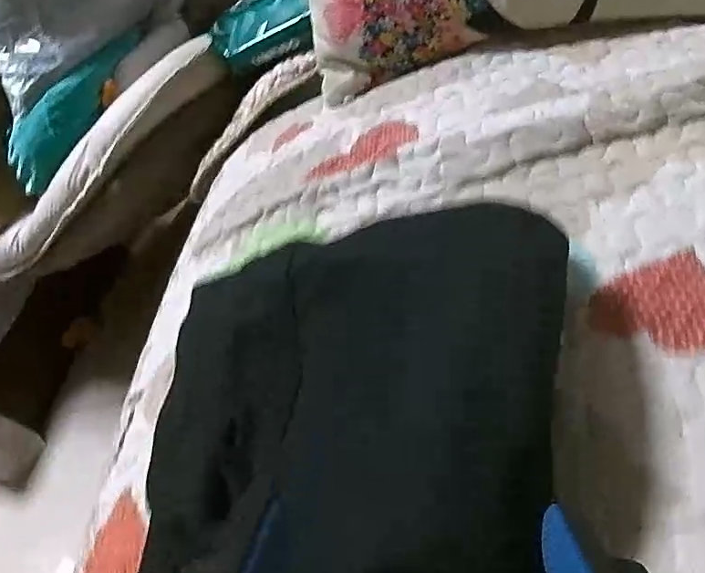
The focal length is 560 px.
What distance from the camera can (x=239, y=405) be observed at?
0.736 feet

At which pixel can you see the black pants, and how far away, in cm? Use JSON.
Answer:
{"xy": [384, 426], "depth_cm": 17.5}

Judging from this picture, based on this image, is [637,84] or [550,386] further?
[637,84]

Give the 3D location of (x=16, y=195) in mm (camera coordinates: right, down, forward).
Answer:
(-531, -158, 766)

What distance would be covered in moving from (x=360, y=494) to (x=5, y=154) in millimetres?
873

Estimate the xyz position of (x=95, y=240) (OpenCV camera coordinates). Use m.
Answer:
(-0.350, -0.070, 0.706)

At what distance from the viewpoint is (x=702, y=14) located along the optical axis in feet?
1.061

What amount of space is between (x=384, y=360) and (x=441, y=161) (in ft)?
0.629

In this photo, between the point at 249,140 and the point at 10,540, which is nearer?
the point at 249,140

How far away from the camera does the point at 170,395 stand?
0.255 metres

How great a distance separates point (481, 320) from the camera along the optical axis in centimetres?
18.5

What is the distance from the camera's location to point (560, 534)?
94 mm

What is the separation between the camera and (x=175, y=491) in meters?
0.214

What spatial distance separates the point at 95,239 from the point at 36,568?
666 millimetres

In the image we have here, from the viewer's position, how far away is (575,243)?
0.268 metres

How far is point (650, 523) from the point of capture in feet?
0.531

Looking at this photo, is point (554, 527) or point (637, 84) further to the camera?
point (637, 84)

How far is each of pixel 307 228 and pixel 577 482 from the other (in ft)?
0.842

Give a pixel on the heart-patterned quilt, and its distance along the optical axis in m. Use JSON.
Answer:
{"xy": [694, 444], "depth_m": 0.172}
